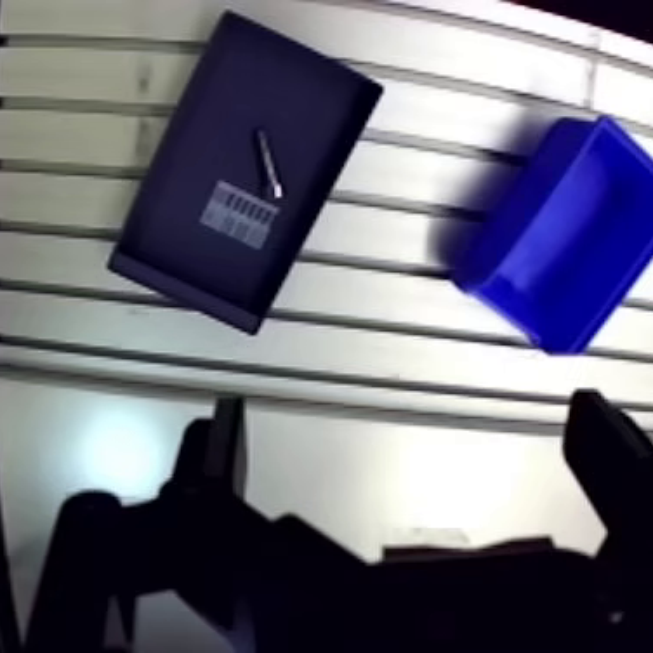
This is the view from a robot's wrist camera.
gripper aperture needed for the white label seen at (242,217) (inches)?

roughly 1.4in

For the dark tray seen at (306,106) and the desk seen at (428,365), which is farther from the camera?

the desk

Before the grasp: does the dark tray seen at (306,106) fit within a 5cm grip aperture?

no

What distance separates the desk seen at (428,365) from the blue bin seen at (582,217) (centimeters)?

roughly 18.1cm

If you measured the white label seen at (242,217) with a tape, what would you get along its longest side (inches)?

roughly 2.1in

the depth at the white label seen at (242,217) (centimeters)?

roughly 49.7cm

